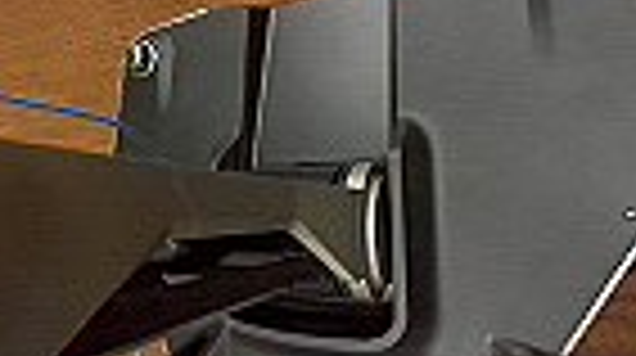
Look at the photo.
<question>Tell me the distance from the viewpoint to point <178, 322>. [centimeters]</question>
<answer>18.7 cm</answer>
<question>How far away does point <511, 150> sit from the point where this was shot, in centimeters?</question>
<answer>37.7 cm</answer>
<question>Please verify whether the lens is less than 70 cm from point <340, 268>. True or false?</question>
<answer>True</answer>
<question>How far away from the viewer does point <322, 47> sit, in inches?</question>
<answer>20.3 in</answer>
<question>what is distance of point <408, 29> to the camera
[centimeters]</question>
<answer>42.7 cm</answer>
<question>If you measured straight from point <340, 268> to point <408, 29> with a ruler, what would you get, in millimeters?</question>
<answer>266 mm</answer>
